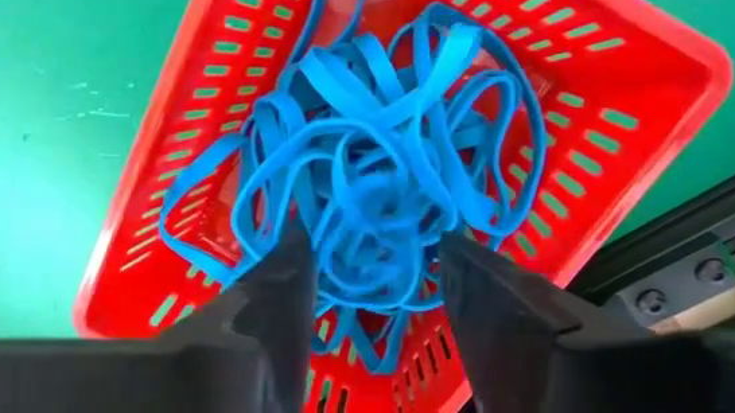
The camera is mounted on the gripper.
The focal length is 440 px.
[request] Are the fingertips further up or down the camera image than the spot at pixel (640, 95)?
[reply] down
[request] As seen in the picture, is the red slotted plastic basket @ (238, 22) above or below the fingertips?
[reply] above
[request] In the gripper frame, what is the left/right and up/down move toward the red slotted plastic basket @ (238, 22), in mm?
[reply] left 36, up 53
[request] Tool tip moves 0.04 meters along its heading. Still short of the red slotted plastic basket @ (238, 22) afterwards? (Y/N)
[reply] N
